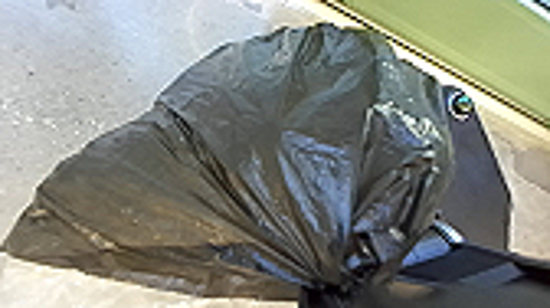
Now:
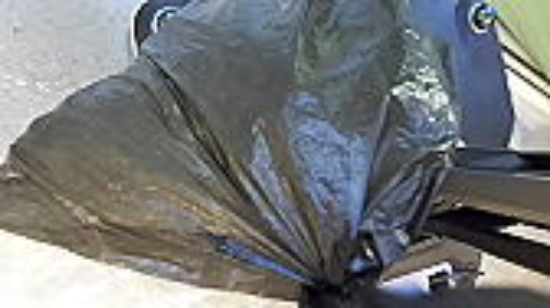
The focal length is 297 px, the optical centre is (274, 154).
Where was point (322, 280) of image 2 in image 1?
moved
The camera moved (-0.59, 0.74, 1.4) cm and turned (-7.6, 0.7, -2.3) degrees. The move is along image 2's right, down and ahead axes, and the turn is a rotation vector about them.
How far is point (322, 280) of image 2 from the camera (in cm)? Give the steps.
Same point in image 1: it moved, so can't triangulate
Depth by eye ≈ 12.2 cm
